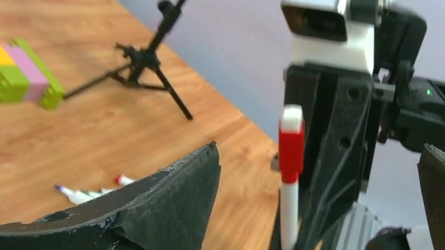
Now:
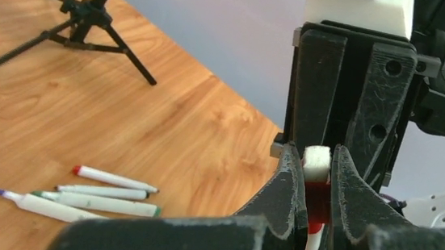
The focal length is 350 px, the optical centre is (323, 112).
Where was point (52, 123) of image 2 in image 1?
[104, 142]
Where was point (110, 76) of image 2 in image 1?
[155, 110]
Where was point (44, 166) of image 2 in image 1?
[94, 173]
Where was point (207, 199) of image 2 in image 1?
[225, 219]
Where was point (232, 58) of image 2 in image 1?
[262, 102]
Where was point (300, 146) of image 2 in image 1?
moved
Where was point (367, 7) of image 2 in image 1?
moved
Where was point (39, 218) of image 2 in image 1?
hidden
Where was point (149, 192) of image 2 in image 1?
hidden
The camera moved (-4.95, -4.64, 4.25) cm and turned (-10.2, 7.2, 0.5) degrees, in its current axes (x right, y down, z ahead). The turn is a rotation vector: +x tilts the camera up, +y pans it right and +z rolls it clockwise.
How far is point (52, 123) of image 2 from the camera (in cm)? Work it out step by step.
Same point in image 1: (104, 142)
Lens distortion: too large to triangulate
Depth ≈ 35.7 cm
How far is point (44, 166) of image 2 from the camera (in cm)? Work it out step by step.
Same point in image 1: (94, 173)
Lens distortion: small
Corrected for the turn = (94, 173) rotated by (10.2, -7.2, -0.5) degrees = (30, 115)
Shift in y = 115 - 166 = -51 px
Pixels from centre = 115 - 112 = 3 px
Depth = (focal length · move down - pixels from centre · move ahead) / shift = (350 · (-4.64) - 3 · 4.25) / (-51) = (-1624 - 12.75) / (-51) = -1636.75 / (-51) = 32.1 cm
